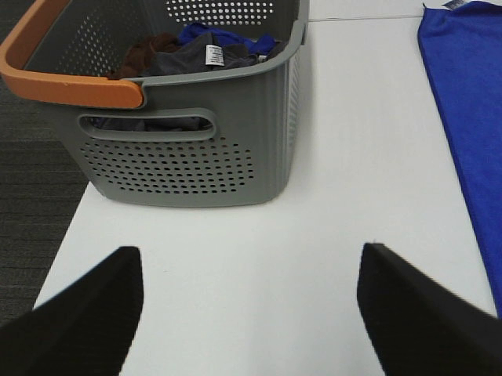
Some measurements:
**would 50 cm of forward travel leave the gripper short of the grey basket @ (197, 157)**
Nope.

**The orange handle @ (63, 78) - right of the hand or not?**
Nope.

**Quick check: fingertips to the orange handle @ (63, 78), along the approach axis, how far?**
20.9 cm.

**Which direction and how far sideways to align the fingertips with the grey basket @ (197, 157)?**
Left 4.6 cm.

